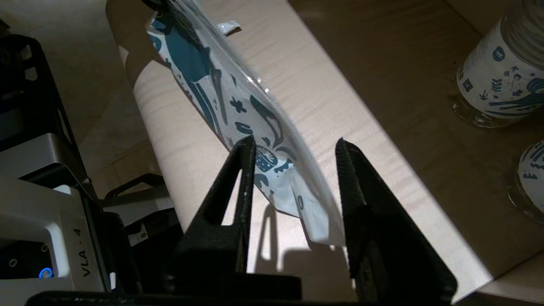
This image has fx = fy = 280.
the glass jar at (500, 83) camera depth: 20.0 cm
